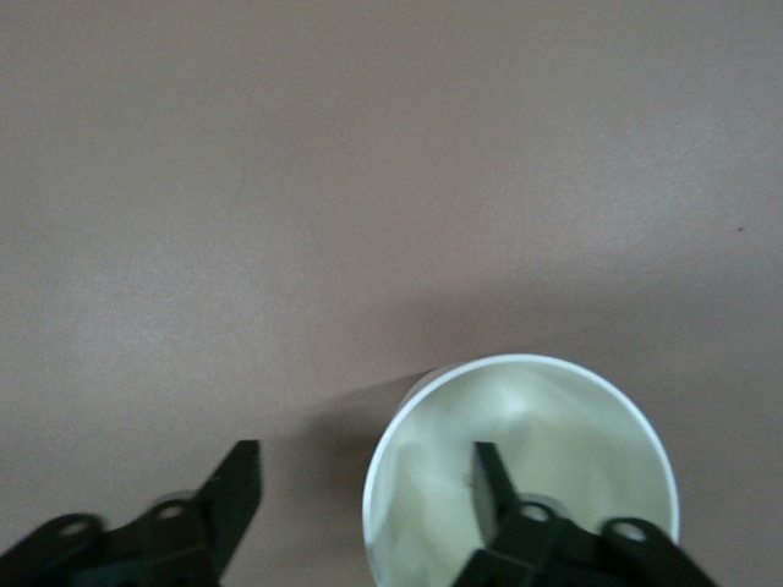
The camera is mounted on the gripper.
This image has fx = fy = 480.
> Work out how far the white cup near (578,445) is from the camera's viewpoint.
Approx. 16.5 centimetres
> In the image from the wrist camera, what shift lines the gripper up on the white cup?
7.4 centimetres to the right, then 1.1 centimetres up
